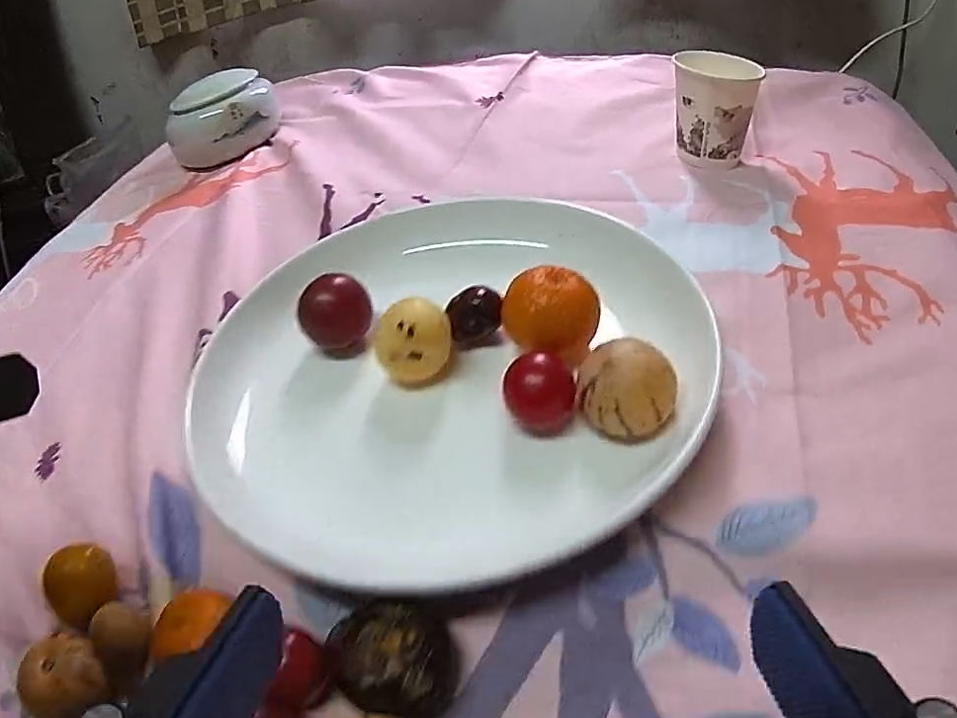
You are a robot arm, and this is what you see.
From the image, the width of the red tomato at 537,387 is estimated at 0.03 m.
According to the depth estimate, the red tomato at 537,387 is 0.26 m from the camera.
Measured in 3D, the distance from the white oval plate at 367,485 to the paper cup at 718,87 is 0.36 m.
